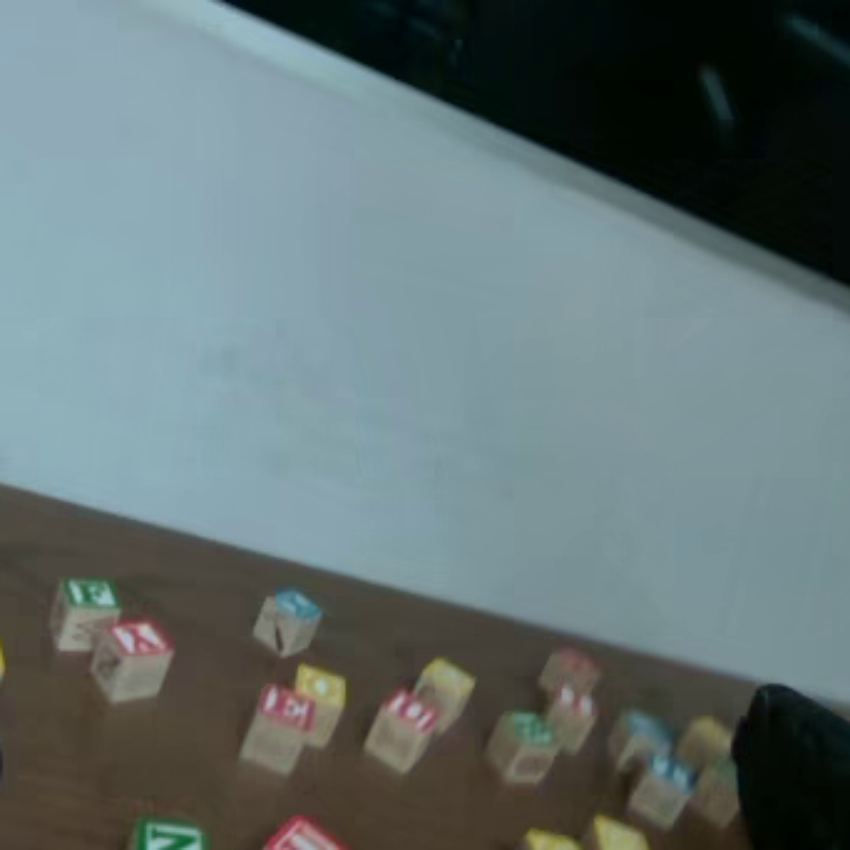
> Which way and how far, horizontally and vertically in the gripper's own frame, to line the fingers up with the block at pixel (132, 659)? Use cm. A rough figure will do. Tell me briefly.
You'd move 12 centimetres to the left and 22 centimetres down.
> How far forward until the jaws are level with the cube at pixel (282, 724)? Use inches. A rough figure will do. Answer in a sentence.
Looking down the gripper's axis, the fingertips are behind the cube at pixel (282, 724) by 10 inches.
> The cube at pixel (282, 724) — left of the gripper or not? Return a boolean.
True
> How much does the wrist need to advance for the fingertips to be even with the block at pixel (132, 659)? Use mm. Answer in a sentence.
The gripper's remaining advance to be level with the block at pixel (132, 659) is 263 millimetres.
